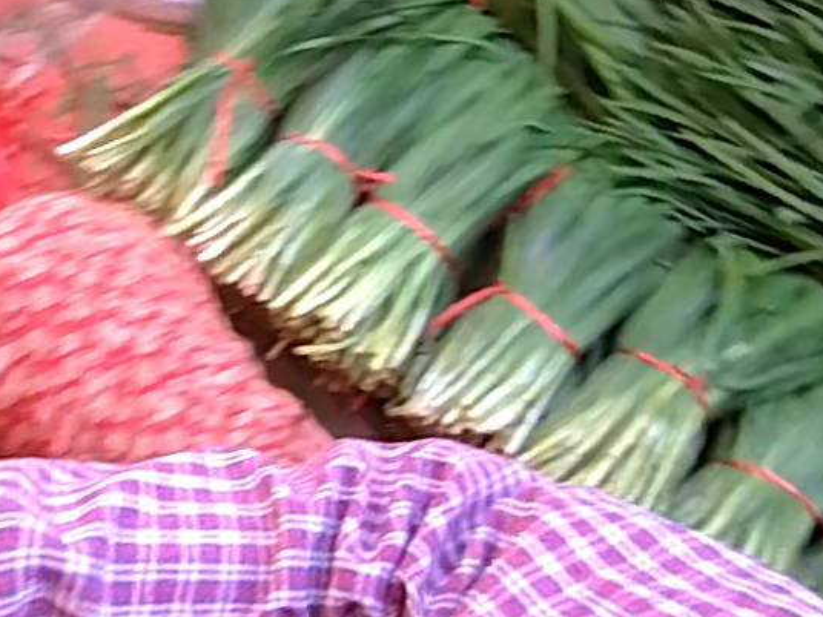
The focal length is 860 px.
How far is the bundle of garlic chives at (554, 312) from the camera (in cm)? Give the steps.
Opposite edges: (630, 194), (432, 429)
Actual span ≈ 26.0 cm
Apparent span = √((630 - 432)² + (429 - 194)²) = 307 px
Distance = focal length × actual span / apparent span = 860 × 26.0 / 307 = 72.8 cm
